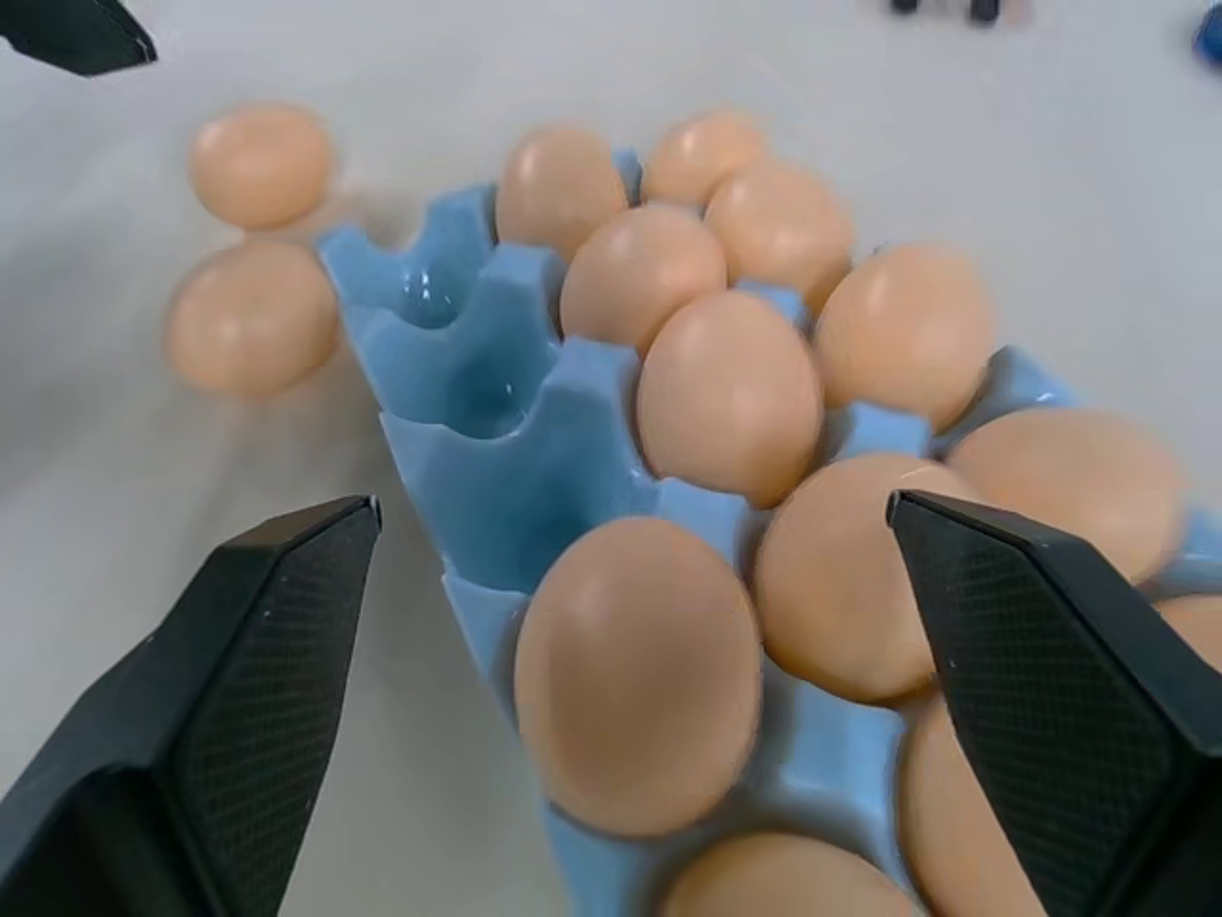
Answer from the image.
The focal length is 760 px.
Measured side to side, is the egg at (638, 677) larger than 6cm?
no
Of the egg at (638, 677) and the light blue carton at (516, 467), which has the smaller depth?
the egg
